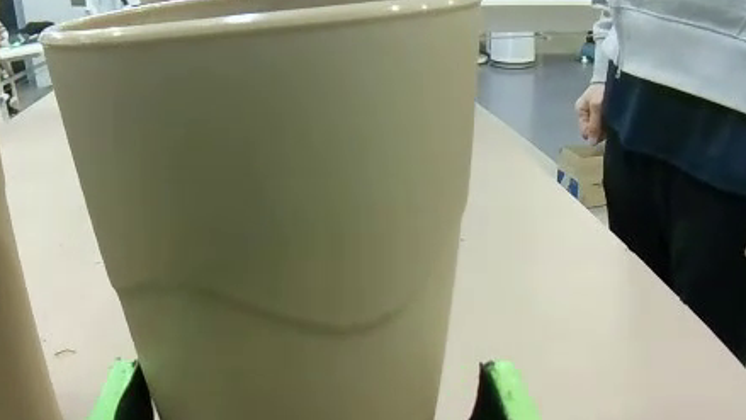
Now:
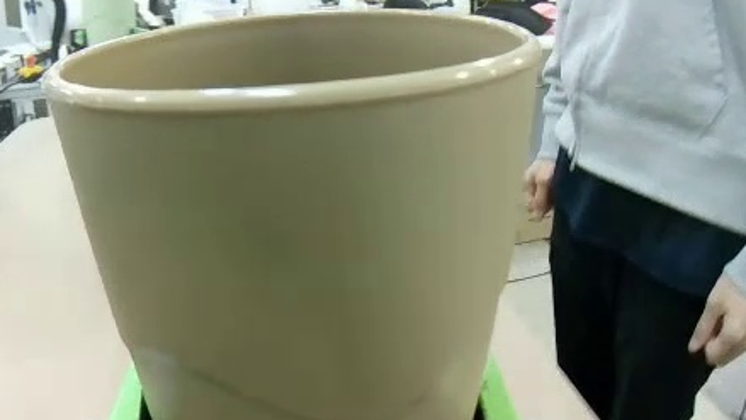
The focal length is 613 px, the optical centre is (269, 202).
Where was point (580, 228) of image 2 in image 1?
[629, 138]
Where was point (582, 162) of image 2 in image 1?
[626, 68]
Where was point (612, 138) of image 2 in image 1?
[653, 40]
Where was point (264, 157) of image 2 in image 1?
moved
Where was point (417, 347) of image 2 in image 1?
on the gripper
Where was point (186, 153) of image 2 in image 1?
moved
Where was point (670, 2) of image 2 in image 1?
out of view
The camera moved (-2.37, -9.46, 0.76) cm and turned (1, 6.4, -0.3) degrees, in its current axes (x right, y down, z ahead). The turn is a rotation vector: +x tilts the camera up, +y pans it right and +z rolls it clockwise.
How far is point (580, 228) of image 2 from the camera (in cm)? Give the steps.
In image 1: (629, 138)
Lens distortion: too large to triangulate
Estimated depth: about 70.1 cm
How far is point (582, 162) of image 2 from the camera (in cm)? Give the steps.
In image 1: (626, 68)
Lens distortion: too large to triangulate
Estimated depth: about 66.4 cm
